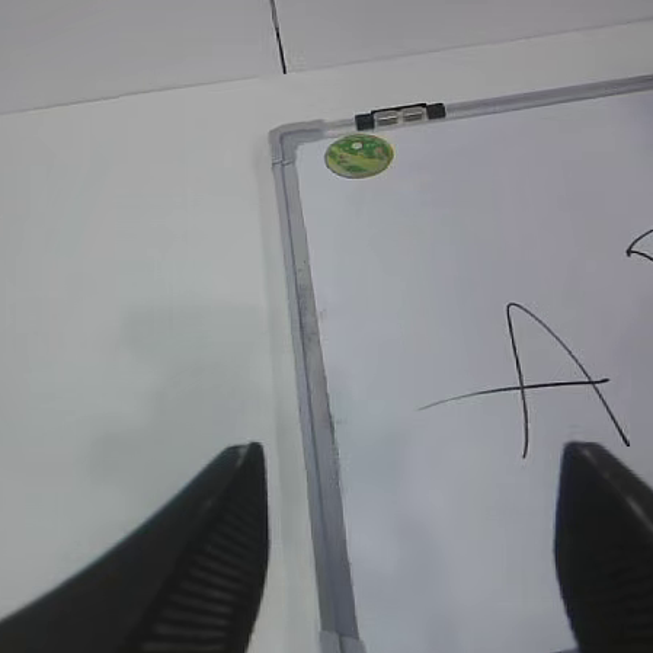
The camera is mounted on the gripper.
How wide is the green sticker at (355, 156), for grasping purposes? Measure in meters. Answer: 0.053
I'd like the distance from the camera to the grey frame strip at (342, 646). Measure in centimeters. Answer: 33.6
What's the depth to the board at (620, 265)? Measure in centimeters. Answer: 48.3
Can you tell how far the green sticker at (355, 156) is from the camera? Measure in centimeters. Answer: 56.8
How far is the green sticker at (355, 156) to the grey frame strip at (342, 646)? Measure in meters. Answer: 0.362
